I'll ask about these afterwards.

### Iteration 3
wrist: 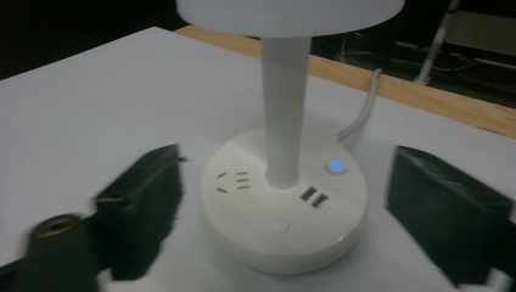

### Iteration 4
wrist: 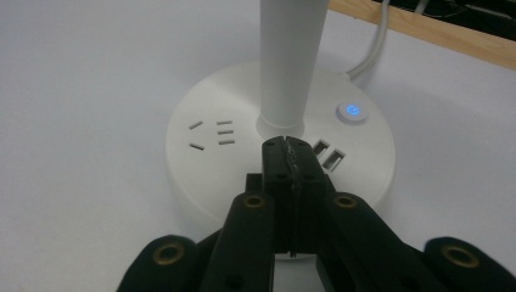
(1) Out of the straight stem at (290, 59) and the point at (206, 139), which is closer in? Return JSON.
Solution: {"value": "straight stem at (290, 59)"}
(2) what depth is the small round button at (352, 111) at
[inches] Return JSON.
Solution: {"value_in": 5.5}
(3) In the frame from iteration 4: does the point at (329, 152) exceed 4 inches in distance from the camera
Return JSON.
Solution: {"value": true}
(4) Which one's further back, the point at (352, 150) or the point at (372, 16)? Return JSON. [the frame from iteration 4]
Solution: {"value": "point at (372, 16)"}
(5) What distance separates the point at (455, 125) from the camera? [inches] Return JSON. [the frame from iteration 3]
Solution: {"value_in": 10.6}
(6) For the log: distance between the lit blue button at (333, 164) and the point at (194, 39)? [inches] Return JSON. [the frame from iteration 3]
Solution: {"value_in": 14.7}
